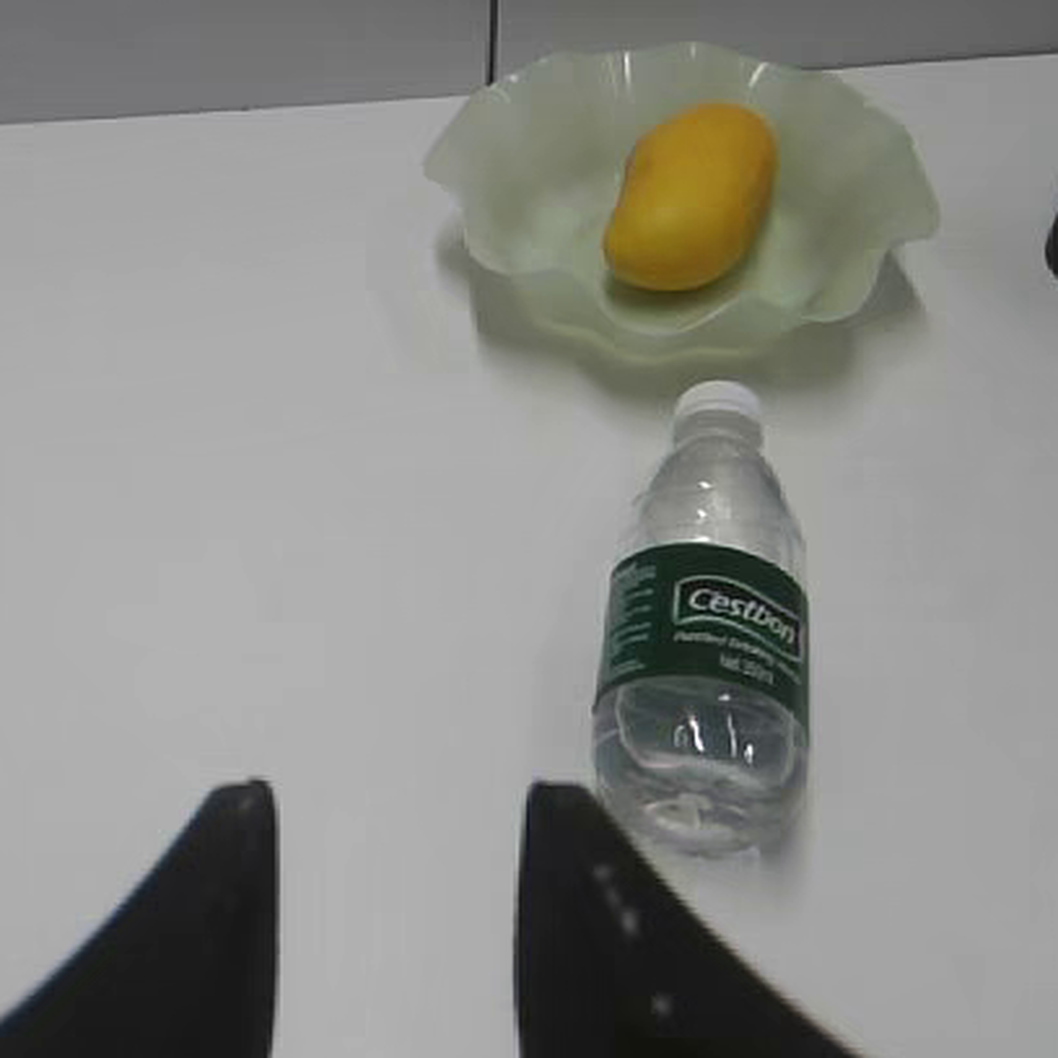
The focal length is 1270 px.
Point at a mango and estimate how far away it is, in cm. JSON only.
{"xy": [696, 185], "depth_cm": 54.7}
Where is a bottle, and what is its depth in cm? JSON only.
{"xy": [704, 691], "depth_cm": 34.7}
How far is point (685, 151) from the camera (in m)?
0.562
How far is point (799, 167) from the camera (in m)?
0.595
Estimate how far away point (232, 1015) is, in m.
0.092
